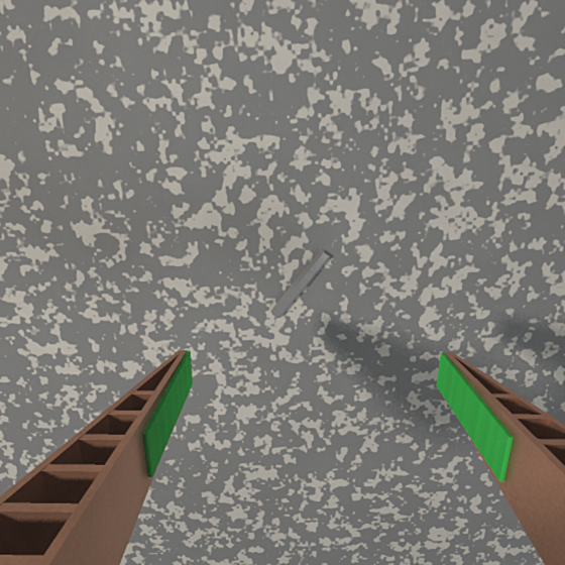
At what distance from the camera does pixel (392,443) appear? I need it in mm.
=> Roughly 271 mm.
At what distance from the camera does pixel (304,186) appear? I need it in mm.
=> Roughly 219 mm.
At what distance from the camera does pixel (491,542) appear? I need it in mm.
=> Roughly 298 mm.
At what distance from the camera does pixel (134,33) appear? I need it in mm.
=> Roughly 196 mm.
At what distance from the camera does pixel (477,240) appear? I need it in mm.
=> Roughly 227 mm.
